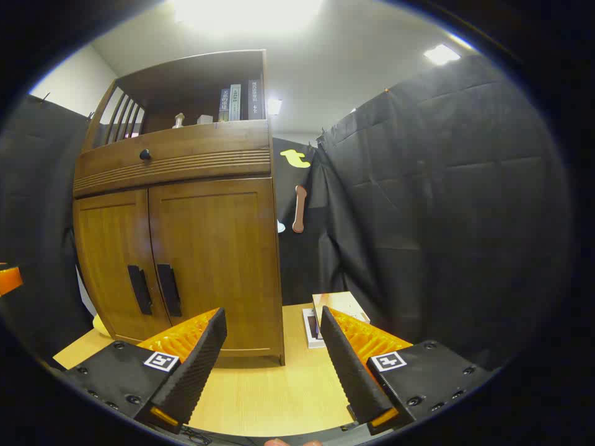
**Question:** distance camera the cabinet at <180, 248>
**Answer:** 37.3 cm.

**Question:** Could you check which is nearer to the camera, the surface at <155, 254> or the surface at <328, 366>?
**Answer:** The surface at <155, 254>.

**Question:** Depth estimate for the surface at <348, 152>, please.
**Answer:** 122.1 cm.

**Question:** Give me the depth of the surface at <343, 218>.
**Answer:** 131.1 cm.

